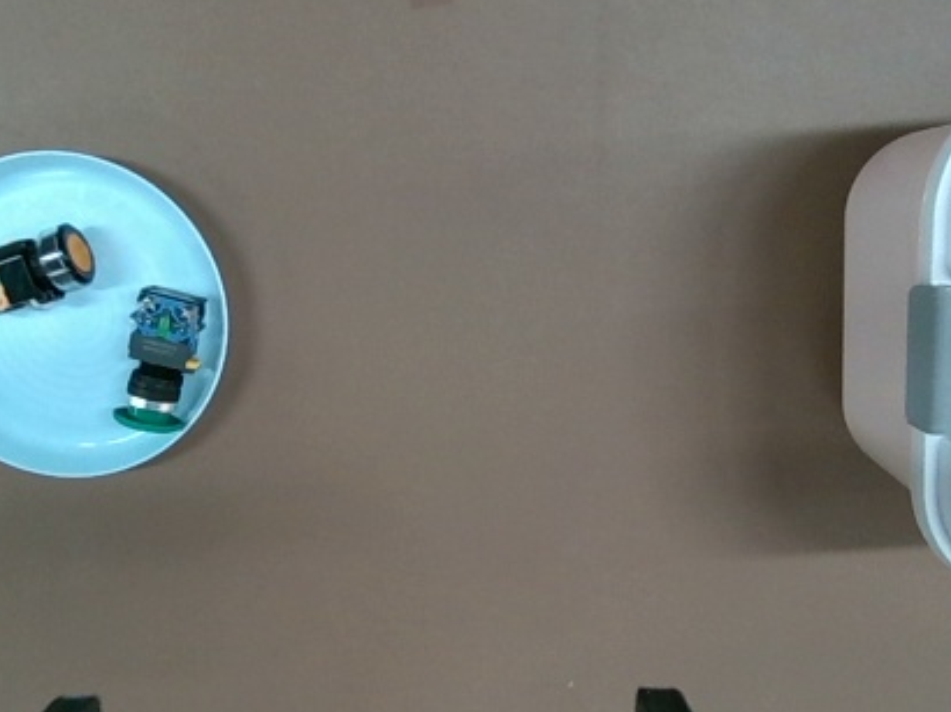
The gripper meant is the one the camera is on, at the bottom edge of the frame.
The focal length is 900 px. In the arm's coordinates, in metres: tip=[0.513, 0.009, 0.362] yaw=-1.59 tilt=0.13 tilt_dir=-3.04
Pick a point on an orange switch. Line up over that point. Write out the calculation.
Orange switch: at (31, 270)
Spot straight below the gripper: (403, 338)
Gap right in the picture: about -0.202 m
Gap up in the picture: about 0.048 m
Picture right, in the arm's axes = (cos(yaw), sin(yaw)) = (cos(-1.59), sin(-1.59)) = (-0.019, -1.000)
Picture up, in the arm's axes = (-sin(yaw), cos(yaw)) = (1.000, -0.019)
Move = gap right * picture right + gap up * picture up = -0.202 * (-0.019, -1.000) + 0.048 * (1.000, -0.019) = (0.052, 0.201) m
Target = tip + move = (0.513, 0.009) + (0.052, 0.201) = (0.565, 0.210) m
Length of the move = sqrt(0.052^2 + 0.201^2) = 0.208 m
Already lined up (within 0.02 m)? 0.208 >= 0.02, so no
